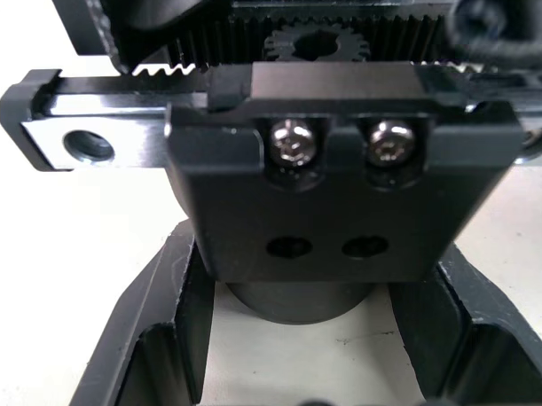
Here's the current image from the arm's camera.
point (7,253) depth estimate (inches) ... 4.0
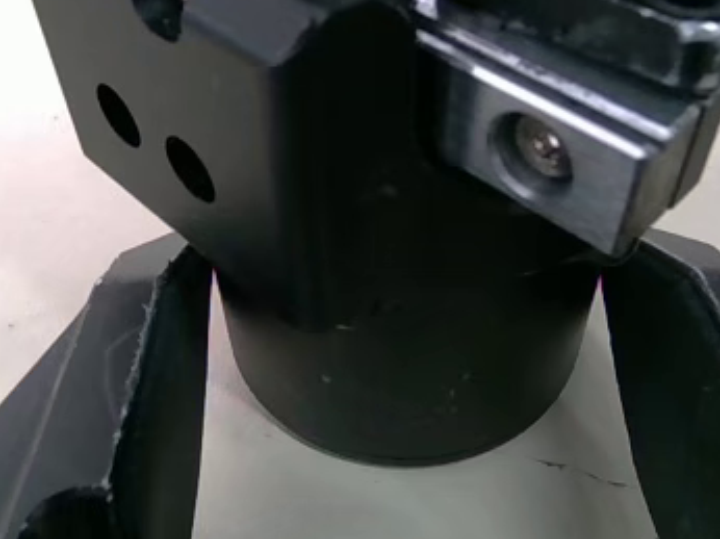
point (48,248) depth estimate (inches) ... 4.8
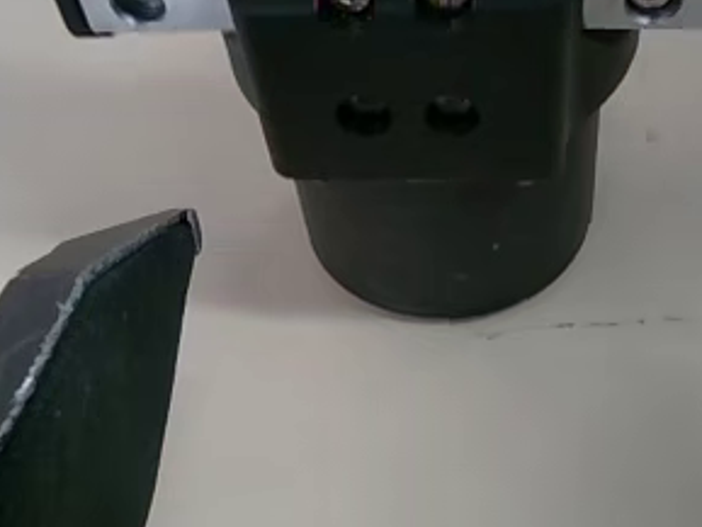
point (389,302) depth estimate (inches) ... 5.6
